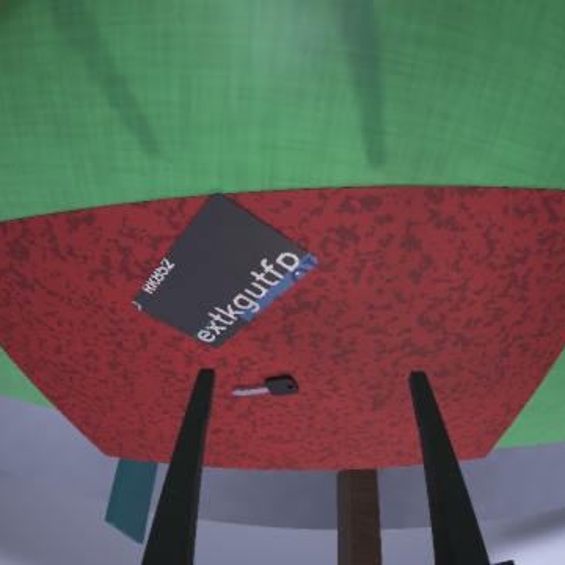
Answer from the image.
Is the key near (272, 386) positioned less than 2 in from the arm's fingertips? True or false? False.
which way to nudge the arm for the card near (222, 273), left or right Left for the card near (222, 273).
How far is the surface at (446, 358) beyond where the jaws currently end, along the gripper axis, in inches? About 2.0 in, forward only.
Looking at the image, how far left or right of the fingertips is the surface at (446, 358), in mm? That's 81 mm right.
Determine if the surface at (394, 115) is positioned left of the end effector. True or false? False.
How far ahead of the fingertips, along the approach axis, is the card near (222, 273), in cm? Around 5.3 cm forward.
